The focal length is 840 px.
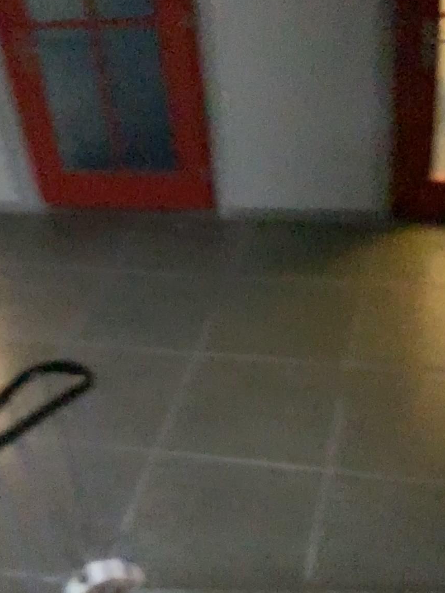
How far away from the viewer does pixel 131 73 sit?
4.79 m

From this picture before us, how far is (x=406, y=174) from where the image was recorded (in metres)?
4.70

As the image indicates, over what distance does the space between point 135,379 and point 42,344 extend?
0.60 meters

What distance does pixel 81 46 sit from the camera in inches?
188

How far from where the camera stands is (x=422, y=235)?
4.70 m

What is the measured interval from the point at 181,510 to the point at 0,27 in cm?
304

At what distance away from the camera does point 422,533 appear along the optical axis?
298 cm

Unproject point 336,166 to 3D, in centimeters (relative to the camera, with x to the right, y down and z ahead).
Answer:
(64, -73, 476)

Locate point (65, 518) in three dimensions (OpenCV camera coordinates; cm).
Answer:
(-61, 86, 320)

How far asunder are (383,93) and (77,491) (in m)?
2.63

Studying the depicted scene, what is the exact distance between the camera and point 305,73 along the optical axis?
14.7ft

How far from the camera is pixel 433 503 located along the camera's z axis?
10.2ft

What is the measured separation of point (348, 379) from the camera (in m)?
3.74

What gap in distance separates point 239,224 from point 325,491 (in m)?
2.14

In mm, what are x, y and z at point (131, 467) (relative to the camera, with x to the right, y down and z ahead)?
(-375, 710, 3411)

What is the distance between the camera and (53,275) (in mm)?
4766
